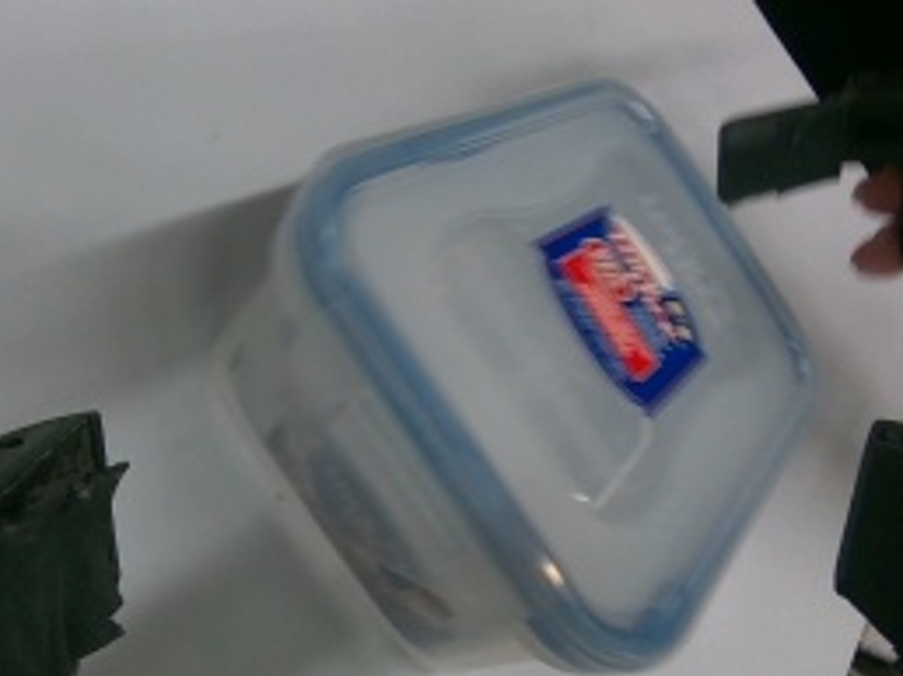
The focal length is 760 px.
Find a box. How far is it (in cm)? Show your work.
Position in the image: (516, 373)
Edge pixels: (356, 145), (696, 603)
Span in the image = sqrt((696 - 356)^2 + (603 - 145)^2) = 570 px
Actual span: about 9.2 cm
Depth = focal length * actual span / span in the image = 760 * 9.2 / 570 = 12.3 cm
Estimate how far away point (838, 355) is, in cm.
32.3
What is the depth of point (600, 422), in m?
0.13
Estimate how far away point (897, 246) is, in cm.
23.2
